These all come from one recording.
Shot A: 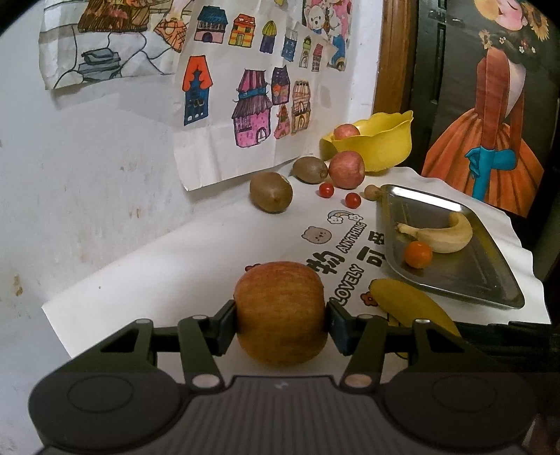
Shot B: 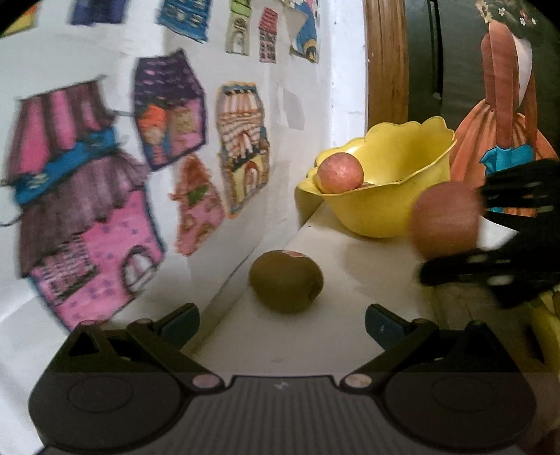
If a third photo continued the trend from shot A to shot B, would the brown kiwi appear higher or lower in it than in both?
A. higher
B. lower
B

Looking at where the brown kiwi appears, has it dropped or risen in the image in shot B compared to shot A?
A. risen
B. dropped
B

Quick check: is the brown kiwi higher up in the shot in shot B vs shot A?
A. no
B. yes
A

